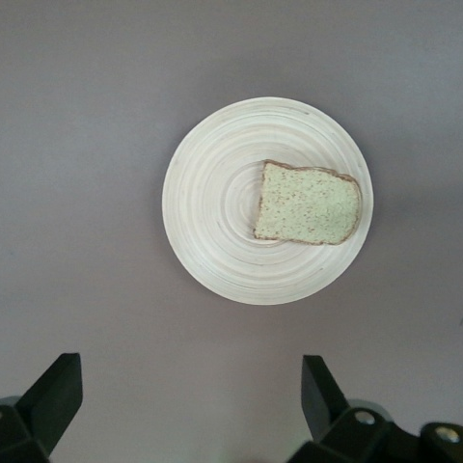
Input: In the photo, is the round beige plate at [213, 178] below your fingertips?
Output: No.
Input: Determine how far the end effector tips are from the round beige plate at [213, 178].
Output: 42.3 cm.
